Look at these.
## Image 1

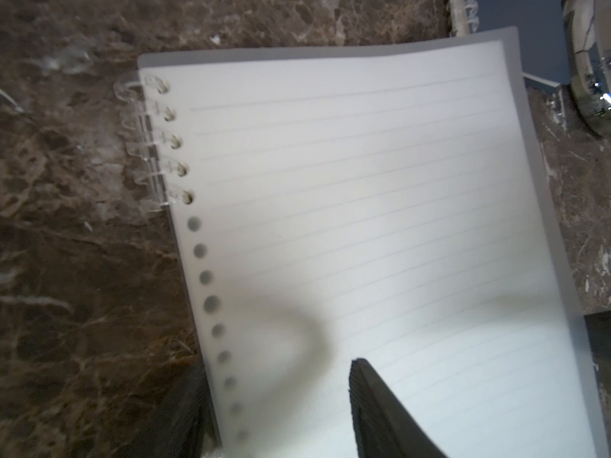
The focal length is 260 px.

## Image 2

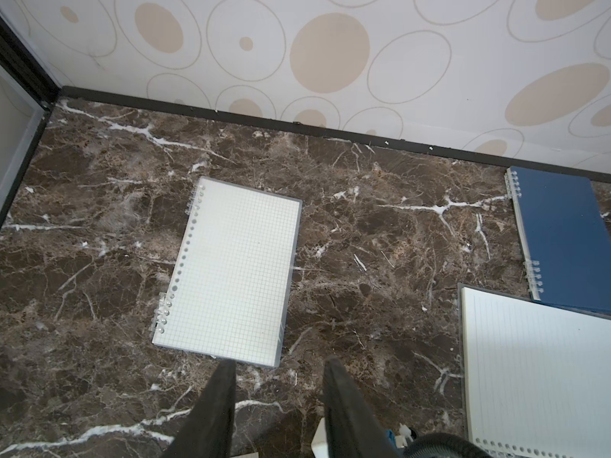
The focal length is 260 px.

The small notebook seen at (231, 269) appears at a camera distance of 0.33 metres.
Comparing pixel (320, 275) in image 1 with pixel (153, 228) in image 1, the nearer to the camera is pixel (153, 228) in image 1.
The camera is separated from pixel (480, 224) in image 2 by 0.44 metres.
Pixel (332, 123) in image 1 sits 0.12 metres from the camera.
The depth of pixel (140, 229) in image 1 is 0.09 metres.
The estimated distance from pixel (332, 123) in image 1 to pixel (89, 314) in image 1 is 0.12 metres.
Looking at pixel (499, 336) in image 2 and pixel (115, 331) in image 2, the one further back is pixel (499, 336) in image 2.
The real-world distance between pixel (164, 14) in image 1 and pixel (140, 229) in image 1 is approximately 0.08 metres.
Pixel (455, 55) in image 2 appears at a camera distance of 0.36 metres.
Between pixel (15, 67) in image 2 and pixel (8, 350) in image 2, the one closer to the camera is pixel (8, 350) in image 2.
